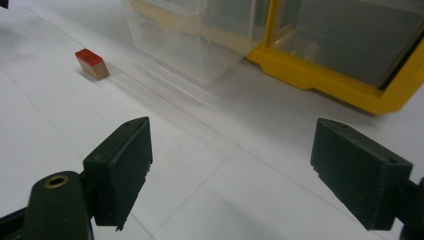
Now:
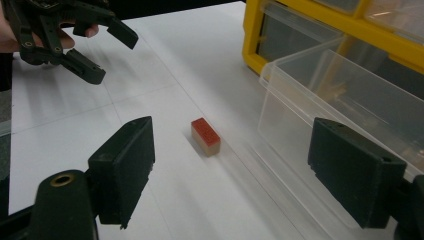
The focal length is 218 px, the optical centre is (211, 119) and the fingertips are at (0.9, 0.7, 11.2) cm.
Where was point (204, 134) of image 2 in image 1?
[87, 59]
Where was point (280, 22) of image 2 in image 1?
out of view
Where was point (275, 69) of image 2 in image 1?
out of view
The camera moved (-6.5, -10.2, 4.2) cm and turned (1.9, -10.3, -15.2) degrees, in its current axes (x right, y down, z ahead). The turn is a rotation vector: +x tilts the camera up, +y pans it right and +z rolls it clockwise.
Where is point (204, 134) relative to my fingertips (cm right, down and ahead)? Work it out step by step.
In image 1: (87, 59)
Lens distortion: small
With the camera's turn undone = (87, 59) rotated by (-1.9, 10.3, 15.2) degrees = (152, 48)
Parallax in y = 48 − 134 = -86 px
Pixels from centre = 48 − 119 = -71 px
Depth = (focal length × move down − pixels from centre × move ahead) / parallax = (218 × (-10.2) − (-71) × 4.2) / (-86) = (-2223.6 − (-298.2)) / (-86) = -1925.4 / (-86) = 22.4 cm
Right of the camera = (x − centre x) × depth / focal length = (204 − 211) × 22.4 / 218 = -0.7 cm
Down from the camera = (y − centre y) × depth / focal length = (134 − 119) × 22.4 / 218 = 1.5 cm
From the fingertips = (right, down, depth) − fingertips = (-0.7, 1.5, 22.4) − (0.9, 0.7, 11.2) = (-1.6, 0.8, 11.2) cm
Would the fingertips close on that exact spot? no
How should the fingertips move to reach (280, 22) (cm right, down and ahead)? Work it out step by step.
In image 1: out of view, so can't triangulate
Depth ≈ 27.3 cm
Right of the camera ≈ 8.7 cm
Down from the camera ≈ -12.3 cm
From the fingertips = (right, down, depth) − fingertips = (8.7, -12.3, 27.3) − (0.9, 0.7, 11.2) = (7.8, -13.0, 16.1) cm
Would the fingertips close on that exact spot? no
